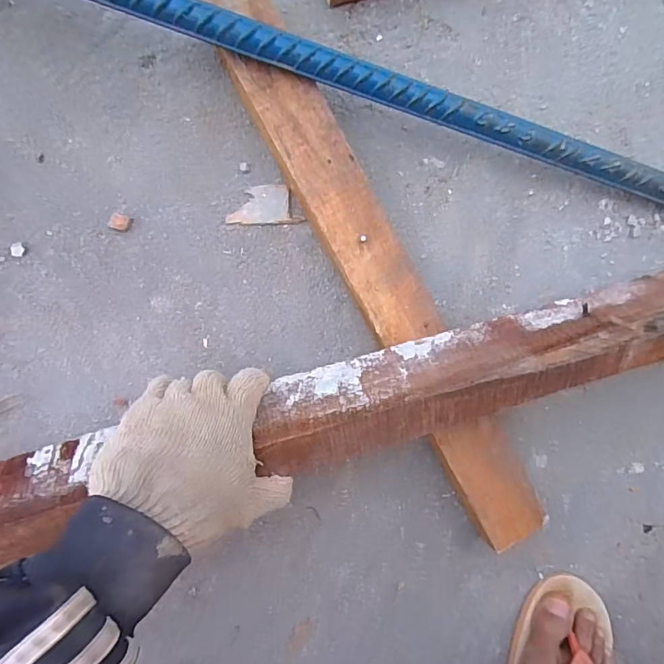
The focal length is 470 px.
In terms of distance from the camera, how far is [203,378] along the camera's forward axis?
33.3cm

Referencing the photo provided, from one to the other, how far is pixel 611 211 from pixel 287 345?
32.4cm

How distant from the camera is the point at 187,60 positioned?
1.302 ft

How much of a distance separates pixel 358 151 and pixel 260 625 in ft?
1.382

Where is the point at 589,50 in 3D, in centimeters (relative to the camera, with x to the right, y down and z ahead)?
(23.8, -25.9, 43.4)

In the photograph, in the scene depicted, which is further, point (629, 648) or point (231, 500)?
point (629, 648)

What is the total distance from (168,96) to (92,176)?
0.306ft

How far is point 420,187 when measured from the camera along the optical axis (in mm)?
424

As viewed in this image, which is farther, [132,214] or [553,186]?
[553,186]

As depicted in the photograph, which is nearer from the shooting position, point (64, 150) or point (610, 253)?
point (64, 150)

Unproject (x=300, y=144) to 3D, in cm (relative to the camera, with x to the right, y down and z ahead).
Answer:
(-2.6, -15.1, 37.8)

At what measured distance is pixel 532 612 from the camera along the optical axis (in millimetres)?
422

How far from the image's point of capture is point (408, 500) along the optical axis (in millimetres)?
424

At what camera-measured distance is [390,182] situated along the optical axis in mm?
422

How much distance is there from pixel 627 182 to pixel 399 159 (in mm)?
199

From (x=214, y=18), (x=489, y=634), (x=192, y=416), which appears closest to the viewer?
(x=192, y=416)

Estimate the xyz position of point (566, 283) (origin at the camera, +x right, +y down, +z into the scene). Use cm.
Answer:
(21.8, -4.5, 43.8)

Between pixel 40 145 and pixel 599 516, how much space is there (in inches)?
23.30

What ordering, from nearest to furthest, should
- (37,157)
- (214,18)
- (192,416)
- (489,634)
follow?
(192,416), (214,18), (37,157), (489,634)

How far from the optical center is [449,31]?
42.3 centimetres

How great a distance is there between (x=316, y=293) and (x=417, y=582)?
273 millimetres

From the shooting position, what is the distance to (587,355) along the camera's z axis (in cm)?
33.6

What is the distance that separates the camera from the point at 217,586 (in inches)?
15.86
